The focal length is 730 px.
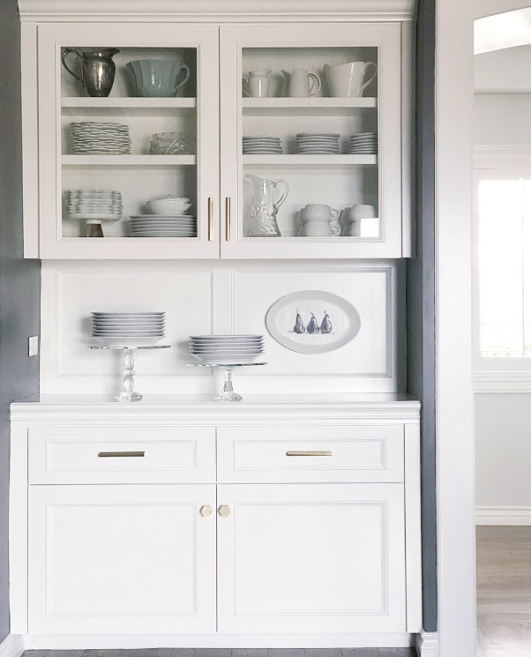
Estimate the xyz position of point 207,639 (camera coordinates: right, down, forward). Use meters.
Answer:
(-0.21, 1.13, 2.65)

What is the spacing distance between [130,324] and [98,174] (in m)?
0.58

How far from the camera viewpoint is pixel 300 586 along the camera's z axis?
259cm

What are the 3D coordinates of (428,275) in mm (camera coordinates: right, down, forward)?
(579, -188, 2595)

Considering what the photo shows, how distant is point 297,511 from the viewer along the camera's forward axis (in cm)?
260

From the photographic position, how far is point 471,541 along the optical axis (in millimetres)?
2558

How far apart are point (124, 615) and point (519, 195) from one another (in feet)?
10.2

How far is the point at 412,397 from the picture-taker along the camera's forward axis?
276cm

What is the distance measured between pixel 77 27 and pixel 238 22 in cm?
60

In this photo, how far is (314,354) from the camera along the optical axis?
3.00 metres

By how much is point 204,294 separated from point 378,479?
40.4 inches

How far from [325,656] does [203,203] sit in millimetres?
1698

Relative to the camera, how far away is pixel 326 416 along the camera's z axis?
2.61m

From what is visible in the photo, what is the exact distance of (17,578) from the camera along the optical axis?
257 centimetres

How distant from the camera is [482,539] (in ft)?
12.9

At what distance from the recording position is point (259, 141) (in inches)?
107

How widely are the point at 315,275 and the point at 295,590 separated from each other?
123cm

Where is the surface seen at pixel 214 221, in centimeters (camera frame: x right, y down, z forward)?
(-19, -40, 272)
